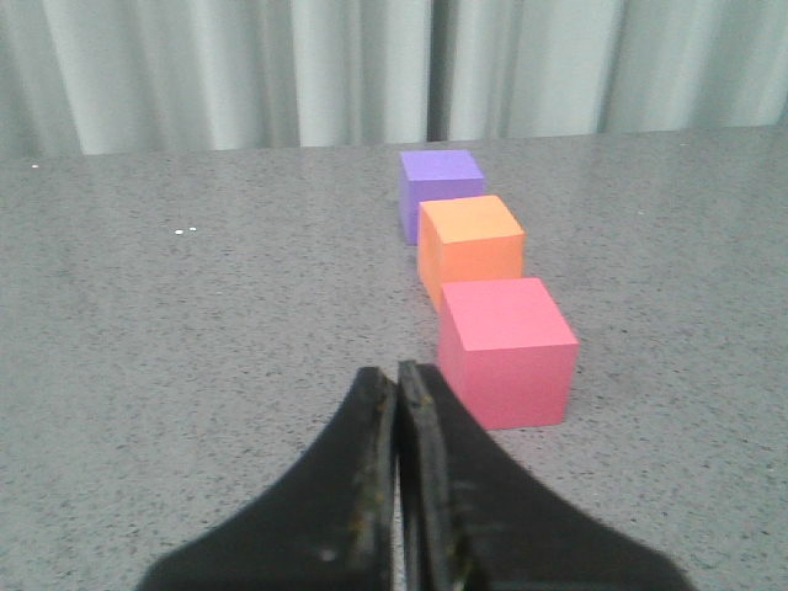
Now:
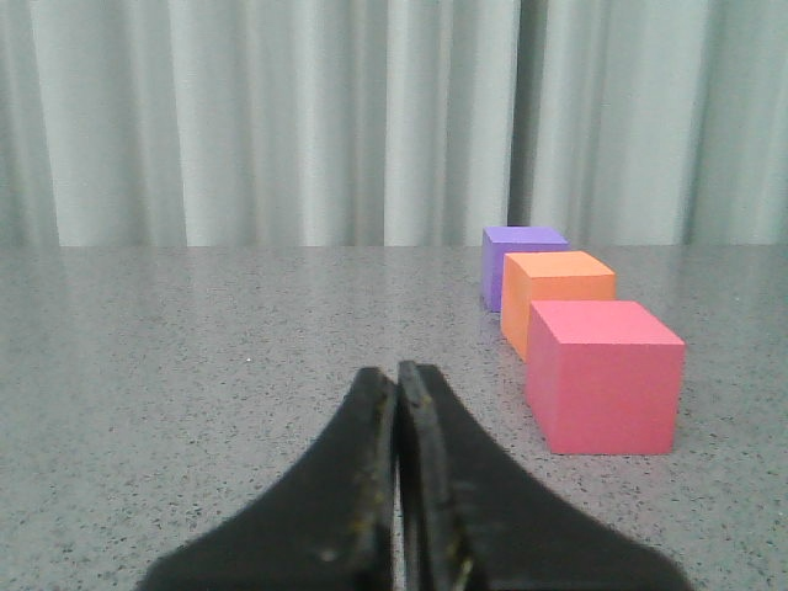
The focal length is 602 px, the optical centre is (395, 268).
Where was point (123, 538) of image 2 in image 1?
[68, 574]
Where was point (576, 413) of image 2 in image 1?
[481, 401]
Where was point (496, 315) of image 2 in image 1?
[413, 252]
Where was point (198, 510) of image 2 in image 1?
[135, 533]
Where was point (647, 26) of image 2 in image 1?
out of view
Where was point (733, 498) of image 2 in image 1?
[608, 470]
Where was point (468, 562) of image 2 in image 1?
on the gripper
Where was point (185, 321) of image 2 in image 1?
[93, 277]
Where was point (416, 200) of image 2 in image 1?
[332, 95]
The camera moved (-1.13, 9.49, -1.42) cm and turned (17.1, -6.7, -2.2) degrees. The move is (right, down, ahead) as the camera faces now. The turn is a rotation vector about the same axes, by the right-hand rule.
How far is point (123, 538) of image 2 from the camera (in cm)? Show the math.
Same point in image 1: (68, 574)
Lens distortion: small
Without the rotation = (68, 574) rotated by (-17.1, 6.7, 2.2) degrees = (77, 803)
Shift in y = 803 - 538 = 265 px
Pixels from centre = 803 - 268 = 535 px
Depth = (focal length × move down - pixels from centre × move ahead) / shift = (602 × 9.49 - 535 × (-1.42)) / 265 = (5712.98 - (-759.7)) / 265 = 6472.68 / 265 = 24.4 cm
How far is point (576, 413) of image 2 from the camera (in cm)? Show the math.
Same point in image 1: (481, 401)
Lens distortion: small
Without the rotation = (481, 401) rotated by (-17.1, 6.7, 2.2) degrees = (561, 622)
Shift in y = 622 - 413 = 209 px
Pixels from centre = 622 - 268 = 354 px
Depth = (focal length × move down - pixels from centre × move ahead) / shift = (602 × 9.49 - 354 × (-1.42)) / 209 = (5712.98 - (-502.68)) / 209 = 6215.66 / 209 = 29.7 cm
